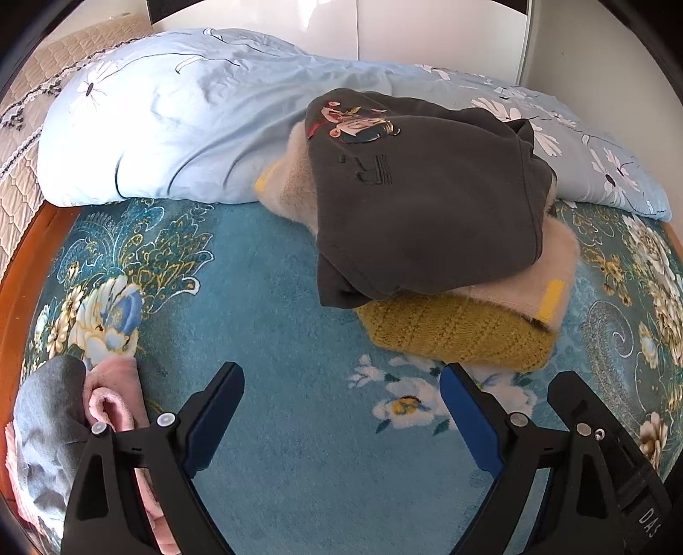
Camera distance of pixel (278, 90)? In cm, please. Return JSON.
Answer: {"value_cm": 33.0}
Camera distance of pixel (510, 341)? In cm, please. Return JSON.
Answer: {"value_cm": 17.4}
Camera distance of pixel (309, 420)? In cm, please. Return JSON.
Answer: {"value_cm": 21.4}
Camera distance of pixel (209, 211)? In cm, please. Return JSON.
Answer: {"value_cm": 36.5}
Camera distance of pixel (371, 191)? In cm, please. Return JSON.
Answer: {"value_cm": 17.9}
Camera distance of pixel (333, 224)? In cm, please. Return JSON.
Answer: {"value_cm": 16.8}
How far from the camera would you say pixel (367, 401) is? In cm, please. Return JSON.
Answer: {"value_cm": 22.1}
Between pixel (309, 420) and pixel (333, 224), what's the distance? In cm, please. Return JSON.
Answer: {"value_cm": 16.6}
